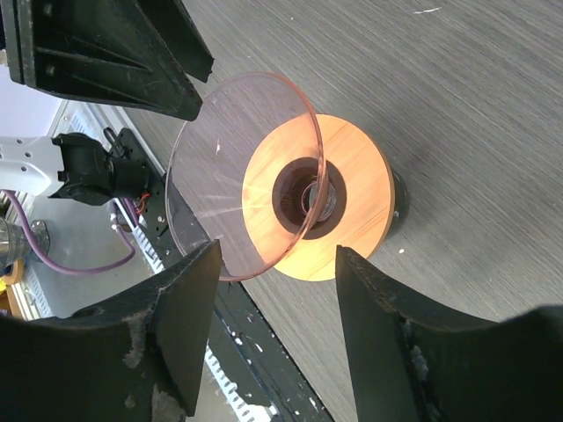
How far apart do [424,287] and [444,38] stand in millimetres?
243

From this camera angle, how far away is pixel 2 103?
0.65 metres

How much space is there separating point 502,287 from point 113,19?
34.7 centimetres

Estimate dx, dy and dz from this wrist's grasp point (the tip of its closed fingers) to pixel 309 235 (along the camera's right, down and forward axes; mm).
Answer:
(22, 0, 98)

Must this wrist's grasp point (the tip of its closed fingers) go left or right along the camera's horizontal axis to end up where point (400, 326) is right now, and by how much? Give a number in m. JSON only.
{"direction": "right", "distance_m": 0.027}

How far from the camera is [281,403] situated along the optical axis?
42.9 cm

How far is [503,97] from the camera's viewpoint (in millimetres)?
303

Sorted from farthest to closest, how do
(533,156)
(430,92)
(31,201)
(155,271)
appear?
(31,201)
(155,271)
(430,92)
(533,156)

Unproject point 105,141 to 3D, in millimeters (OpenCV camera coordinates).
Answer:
(-328, -127, 631)

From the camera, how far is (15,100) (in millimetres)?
657

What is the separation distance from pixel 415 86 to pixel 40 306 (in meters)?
0.88

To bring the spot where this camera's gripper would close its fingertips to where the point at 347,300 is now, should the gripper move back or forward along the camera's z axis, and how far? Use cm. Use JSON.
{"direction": "back", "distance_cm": 2.6}

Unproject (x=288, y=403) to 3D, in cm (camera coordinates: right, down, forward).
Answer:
(0.8, 23.9, 42.2)

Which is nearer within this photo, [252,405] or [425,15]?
[425,15]

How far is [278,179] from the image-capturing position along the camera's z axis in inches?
10.26

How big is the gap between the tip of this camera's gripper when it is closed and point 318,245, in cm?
9.8

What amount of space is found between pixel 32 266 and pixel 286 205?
2.647 feet

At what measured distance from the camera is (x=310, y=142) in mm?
245

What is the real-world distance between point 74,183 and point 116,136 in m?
0.20

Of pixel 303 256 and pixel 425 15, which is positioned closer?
pixel 303 256

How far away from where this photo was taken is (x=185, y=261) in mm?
120

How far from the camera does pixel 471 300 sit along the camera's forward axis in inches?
12.49

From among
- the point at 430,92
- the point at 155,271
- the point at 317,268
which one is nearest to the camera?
the point at 317,268

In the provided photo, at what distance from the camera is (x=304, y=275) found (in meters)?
0.25

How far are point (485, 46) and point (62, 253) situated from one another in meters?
0.80

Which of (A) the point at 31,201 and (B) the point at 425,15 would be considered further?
(A) the point at 31,201

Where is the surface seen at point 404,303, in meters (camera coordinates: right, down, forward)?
(0.030, 0.023, 0.084)
